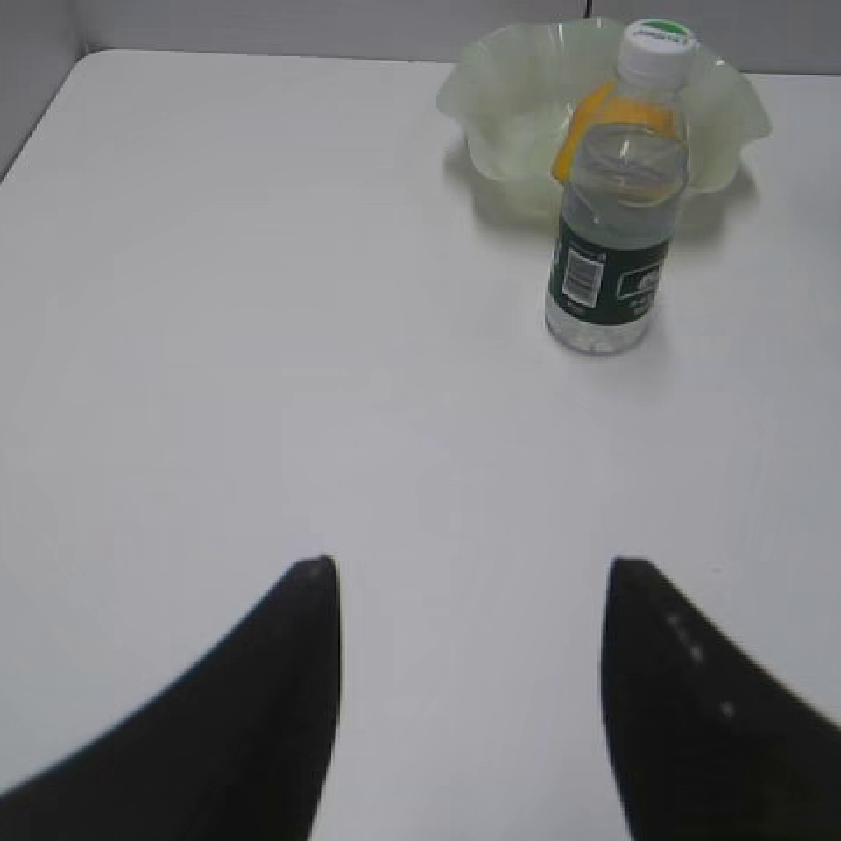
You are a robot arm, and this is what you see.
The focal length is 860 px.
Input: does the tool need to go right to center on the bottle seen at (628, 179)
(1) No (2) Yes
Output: 2
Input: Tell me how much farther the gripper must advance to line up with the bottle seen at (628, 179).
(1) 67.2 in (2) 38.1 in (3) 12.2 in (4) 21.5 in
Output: 3
